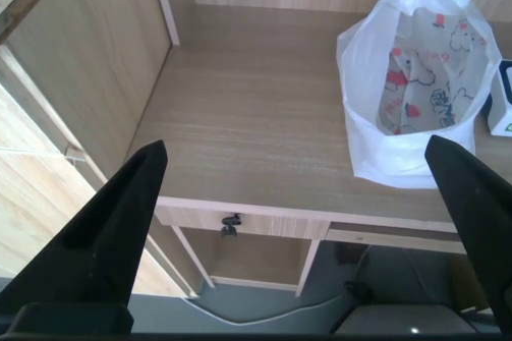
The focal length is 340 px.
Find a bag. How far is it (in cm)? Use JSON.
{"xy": [418, 56], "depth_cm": 60.7}
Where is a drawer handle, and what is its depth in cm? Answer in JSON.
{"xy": [228, 230], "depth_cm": 52.6}
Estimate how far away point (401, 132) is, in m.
0.528
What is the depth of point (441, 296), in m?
1.046
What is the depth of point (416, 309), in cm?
102.5
